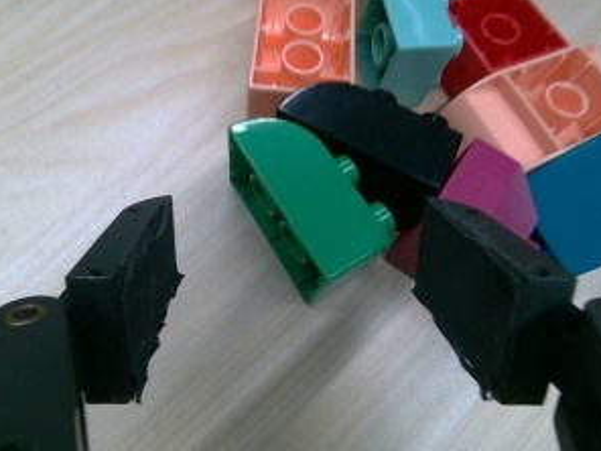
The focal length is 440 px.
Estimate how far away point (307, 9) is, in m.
0.15
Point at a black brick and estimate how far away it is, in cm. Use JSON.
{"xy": [376, 133], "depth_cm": 11.8}
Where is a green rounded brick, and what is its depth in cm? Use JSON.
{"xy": [303, 202], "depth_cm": 10.9}
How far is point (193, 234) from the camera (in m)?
0.14
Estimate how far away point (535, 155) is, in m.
0.13
